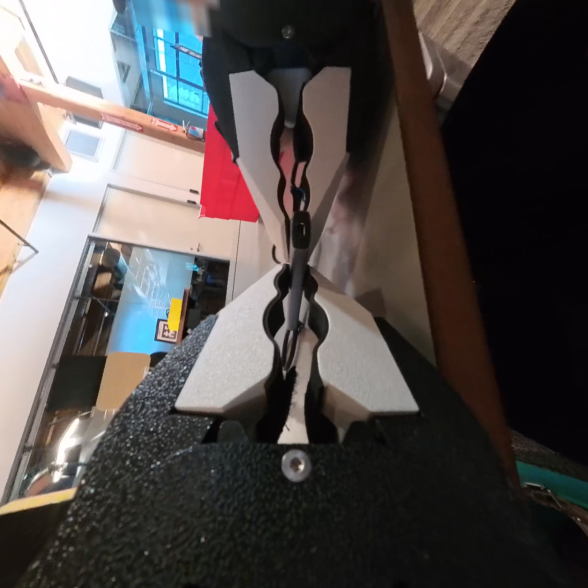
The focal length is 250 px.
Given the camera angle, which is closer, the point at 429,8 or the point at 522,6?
the point at 522,6

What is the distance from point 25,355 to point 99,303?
0.948m

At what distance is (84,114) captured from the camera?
9.781 feet

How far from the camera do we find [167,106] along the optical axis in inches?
183.75

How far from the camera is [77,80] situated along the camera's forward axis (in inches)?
150.26

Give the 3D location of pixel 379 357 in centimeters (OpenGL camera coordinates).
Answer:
(2.7, -2.0, -7.9)

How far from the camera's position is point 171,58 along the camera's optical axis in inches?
170.18

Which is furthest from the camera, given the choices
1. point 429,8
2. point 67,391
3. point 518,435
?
point 67,391

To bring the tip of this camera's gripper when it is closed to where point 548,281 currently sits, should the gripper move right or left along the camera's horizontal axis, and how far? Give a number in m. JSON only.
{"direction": "right", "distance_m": 0.164}

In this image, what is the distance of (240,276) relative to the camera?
1.882ft

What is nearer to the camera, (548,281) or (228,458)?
(228,458)

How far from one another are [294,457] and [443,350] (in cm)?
7.0

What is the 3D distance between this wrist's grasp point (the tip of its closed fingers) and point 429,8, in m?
1.689

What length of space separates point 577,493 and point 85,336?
4493 mm

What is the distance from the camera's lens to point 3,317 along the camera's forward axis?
306.0 cm

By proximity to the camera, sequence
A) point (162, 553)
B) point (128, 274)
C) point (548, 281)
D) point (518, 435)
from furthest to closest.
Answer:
1. point (128, 274)
2. point (518, 435)
3. point (548, 281)
4. point (162, 553)

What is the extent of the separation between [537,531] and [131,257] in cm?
468.1

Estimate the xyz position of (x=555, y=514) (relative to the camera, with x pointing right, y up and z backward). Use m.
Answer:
(0.367, -0.309, -0.345)

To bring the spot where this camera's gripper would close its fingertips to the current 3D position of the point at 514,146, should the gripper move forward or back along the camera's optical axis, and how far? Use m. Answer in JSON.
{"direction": "forward", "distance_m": 0.024}

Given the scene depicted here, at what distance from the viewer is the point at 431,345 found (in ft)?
0.306

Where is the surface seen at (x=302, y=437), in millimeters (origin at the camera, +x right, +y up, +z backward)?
(6, -105, -180)

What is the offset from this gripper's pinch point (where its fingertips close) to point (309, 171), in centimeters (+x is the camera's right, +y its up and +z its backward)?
(0.9, 5.3, 1.4)

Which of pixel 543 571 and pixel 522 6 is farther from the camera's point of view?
pixel 522 6

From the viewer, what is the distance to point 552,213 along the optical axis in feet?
0.513

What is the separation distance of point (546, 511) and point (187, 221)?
4.899 metres

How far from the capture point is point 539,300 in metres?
0.164

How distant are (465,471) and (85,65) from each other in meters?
5.938
